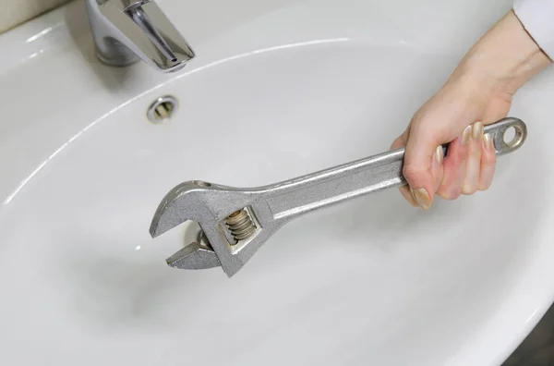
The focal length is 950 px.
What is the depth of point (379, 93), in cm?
88.3
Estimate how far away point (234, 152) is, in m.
0.90
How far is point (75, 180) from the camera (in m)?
0.82
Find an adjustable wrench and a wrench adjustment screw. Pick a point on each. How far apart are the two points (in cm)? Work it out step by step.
Adjustable wrench: pixel (280, 203), depth: about 75.2 cm
Wrench adjustment screw: pixel (240, 225), depth: about 75.1 cm
Offset across the image: about 3.6 cm
Depth offset = 75.2 - 75.1 = 0.1 cm
Distance = sqrt(offset across the image^2 + depth offset^2) = sqrt(3.6^2 + 0.1^2) = 3.6 cm
